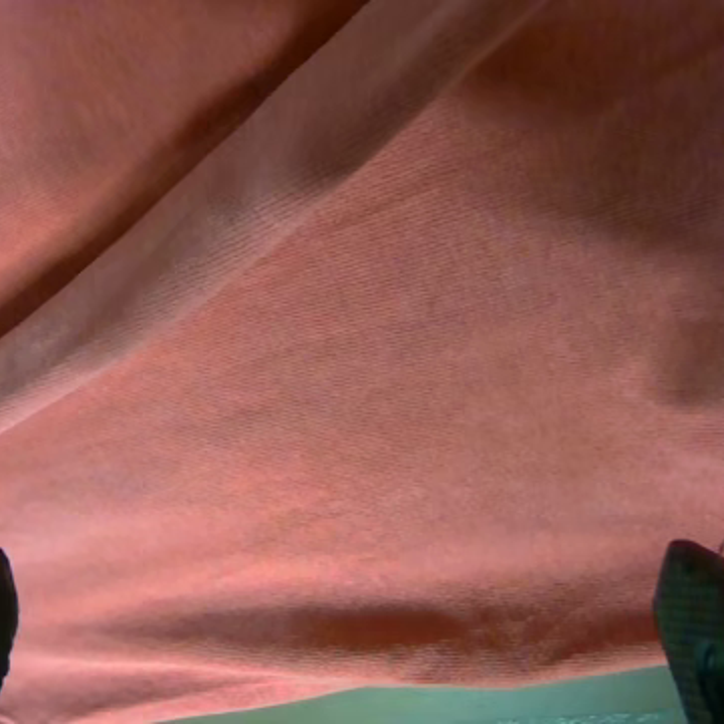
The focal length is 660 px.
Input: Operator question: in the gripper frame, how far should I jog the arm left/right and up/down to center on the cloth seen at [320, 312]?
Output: 0.2 centimeters left and 2.4 centimeters up.
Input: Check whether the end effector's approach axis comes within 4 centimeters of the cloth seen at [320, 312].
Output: Yes.
